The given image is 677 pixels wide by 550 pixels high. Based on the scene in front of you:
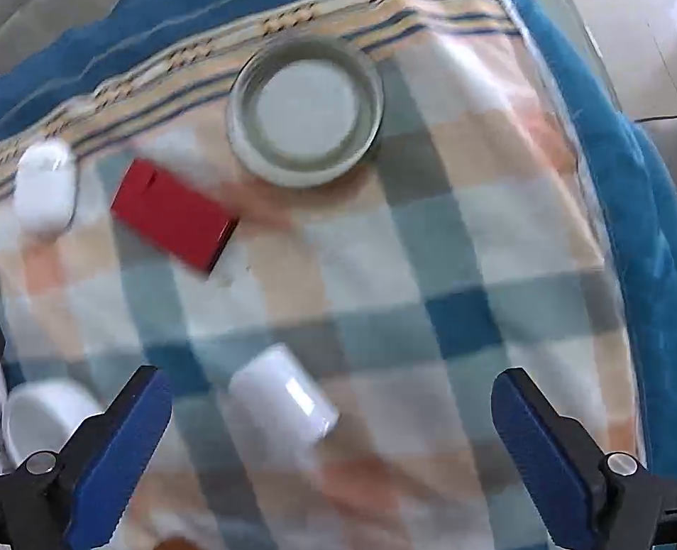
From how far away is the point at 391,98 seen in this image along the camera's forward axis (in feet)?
0.586

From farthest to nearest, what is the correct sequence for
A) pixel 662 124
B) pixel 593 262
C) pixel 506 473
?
pixel 662 124 > pixel 506 473 > pixel 593 262

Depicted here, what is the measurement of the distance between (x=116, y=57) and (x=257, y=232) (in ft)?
0.427

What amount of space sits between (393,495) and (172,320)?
0.140 meters

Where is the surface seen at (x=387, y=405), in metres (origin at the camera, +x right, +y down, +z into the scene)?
(0.023, 0.060, 0.195)

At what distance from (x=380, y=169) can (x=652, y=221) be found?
0.130m

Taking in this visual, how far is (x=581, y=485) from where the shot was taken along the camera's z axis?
6.4cm

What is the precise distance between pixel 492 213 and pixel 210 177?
13.1 cm

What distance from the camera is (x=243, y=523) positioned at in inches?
8.10

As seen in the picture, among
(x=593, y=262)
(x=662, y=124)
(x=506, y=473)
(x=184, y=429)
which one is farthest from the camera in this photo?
(x=662, y=124)

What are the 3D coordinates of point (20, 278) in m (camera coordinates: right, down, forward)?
(-0.199, 0.005, 0.223)

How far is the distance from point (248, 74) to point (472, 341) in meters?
0.156

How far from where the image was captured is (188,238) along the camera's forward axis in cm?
20.3

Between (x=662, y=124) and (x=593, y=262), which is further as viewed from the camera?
(x=662, y=124)

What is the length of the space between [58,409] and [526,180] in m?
0.257

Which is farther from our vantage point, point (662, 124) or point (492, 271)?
point (662, 124)

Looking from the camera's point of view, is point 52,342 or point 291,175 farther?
point 52,342

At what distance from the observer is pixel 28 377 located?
0.225m

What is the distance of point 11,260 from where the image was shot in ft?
0.736

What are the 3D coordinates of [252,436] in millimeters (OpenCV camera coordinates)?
(-42, 80, 204)

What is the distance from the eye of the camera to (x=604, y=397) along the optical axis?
16.8cm

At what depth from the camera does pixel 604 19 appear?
33.53 inches

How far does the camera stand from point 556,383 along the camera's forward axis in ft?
0.575
